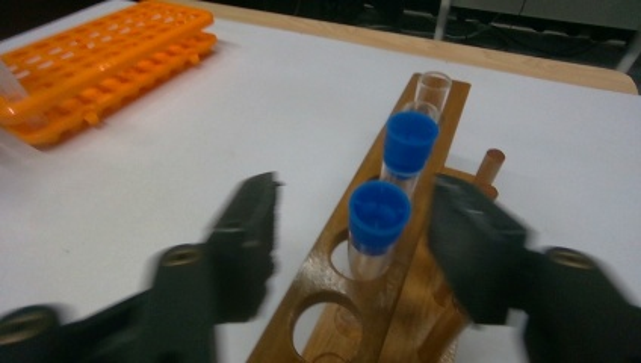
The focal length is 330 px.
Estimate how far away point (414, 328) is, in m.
0.17
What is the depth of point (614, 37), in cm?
160.5
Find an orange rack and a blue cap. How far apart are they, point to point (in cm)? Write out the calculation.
Orange rack: at (83, 71), depth ≈ 30.5 cm
Blue cap: at (380, 201), depth ≈ 8.9 cm
Difference across the image ≈ 26.0 cm
Depth difference = 30.5 − 8.9 = 21.6 cm
Straight-line distance = √(difference across the image² + depth difference²) = √(26.0² + 21.6²) = 33.8 cm
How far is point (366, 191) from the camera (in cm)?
9.0
